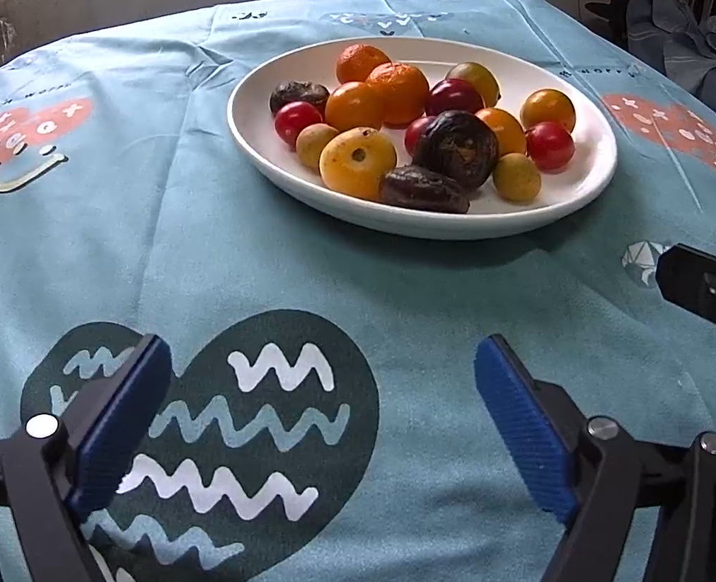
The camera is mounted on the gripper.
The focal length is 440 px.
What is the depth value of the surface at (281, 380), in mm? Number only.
164
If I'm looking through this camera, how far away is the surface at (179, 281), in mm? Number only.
193
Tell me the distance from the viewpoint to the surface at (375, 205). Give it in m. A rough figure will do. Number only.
0.18
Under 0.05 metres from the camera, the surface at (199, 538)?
No.
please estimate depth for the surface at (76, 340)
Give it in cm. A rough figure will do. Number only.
17
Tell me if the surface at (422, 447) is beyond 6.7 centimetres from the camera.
Yes.
